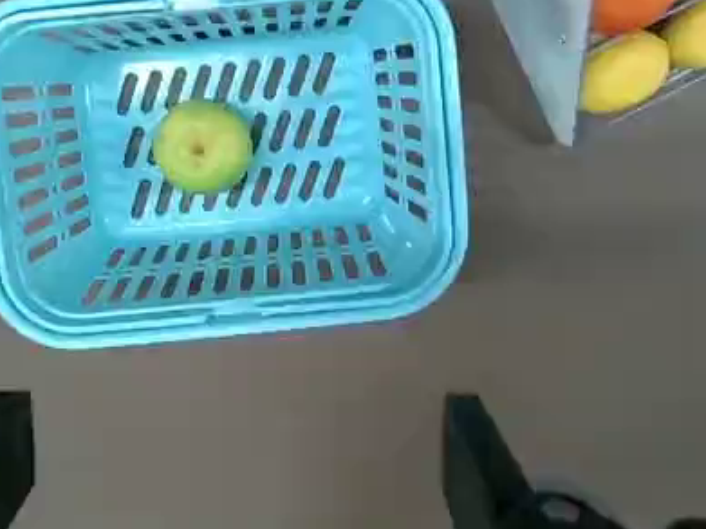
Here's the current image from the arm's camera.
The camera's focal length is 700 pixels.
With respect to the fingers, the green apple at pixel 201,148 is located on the left.
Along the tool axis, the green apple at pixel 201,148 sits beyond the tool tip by 41.0 centimetres.
